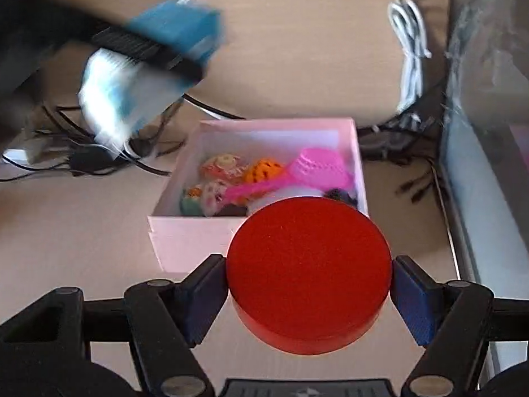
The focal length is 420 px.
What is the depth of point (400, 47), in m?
0.500
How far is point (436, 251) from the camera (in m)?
0.400
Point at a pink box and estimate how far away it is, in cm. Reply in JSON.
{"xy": [188, 233], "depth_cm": 35.7}
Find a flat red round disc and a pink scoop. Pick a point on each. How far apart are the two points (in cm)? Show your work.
Flat red round disc: pixel (307, 267), depth ~ 11.8 cm
Pink scoop: pixel (302, 171), depth ~ 48.5 cm
Difference in the image plane ~ 2.2 cm
Depth difference = 48.5 - 11.8 = 36.7 cm
Distance = sqrt(difference in the image plane**2 + depth difference**2) = sqrt(2.2**2 + 36.7**2) = 36.8 cm
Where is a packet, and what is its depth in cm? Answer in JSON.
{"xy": [131, 81], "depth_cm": 18.7}
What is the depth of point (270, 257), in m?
0.120
